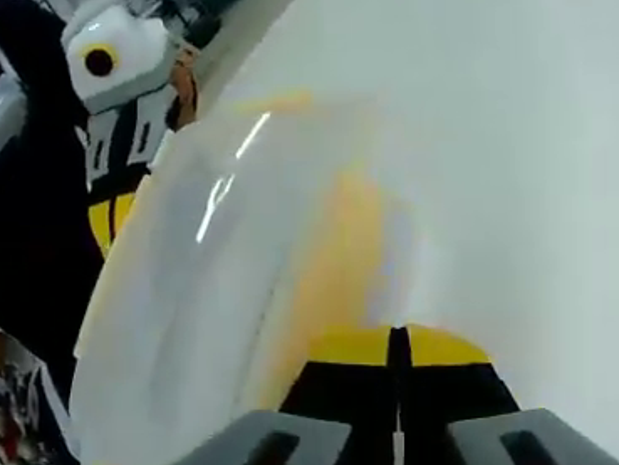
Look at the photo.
How far off is pixel [547, 19] from whoever took this picture in inches? Roughly is fine. Spell it out.
Eight inches.

Does pixel [537, 69] sit beyond the 3 inches mark from the camera? Write 1 for yes and 0 for no.
1

Work out whether pixel [250, 22] or pixel [289, 108] is the more distant one.
Pixel [250, 22].

Pixel [452, 89] from pixel [314, 329], distance in inches? Roughly is fine. Spell it out.
Seven inches.

Which is closer: pixel [519, 304], pixel [314, 329]?
Pixel [519, 304].

How far back from the lens is pixel [452, 89] in inches? Roughly is fine. Spell it out.
Eight inches.

